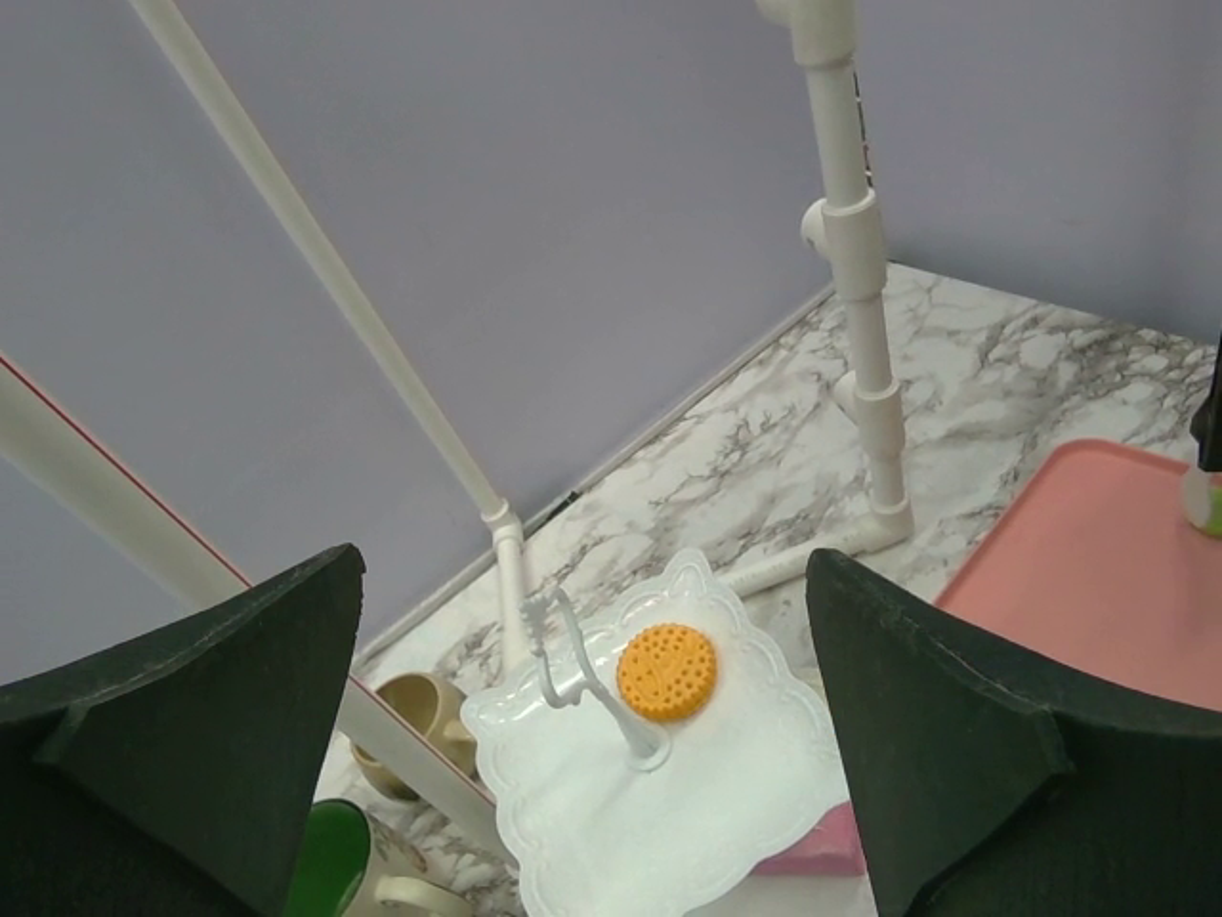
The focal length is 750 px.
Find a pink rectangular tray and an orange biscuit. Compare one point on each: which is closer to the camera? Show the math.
Pink rectangular tray: at (1093, 574), depth ~ 57.8 cm
Orange biscuit: at (669, 663), depth ~ 34.9 cm
Comparison: 34.9 < 57.8
Closer to the camera: orange biscuit
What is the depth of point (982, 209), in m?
0.85
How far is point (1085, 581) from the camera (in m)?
0.58
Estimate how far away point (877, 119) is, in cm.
88.8
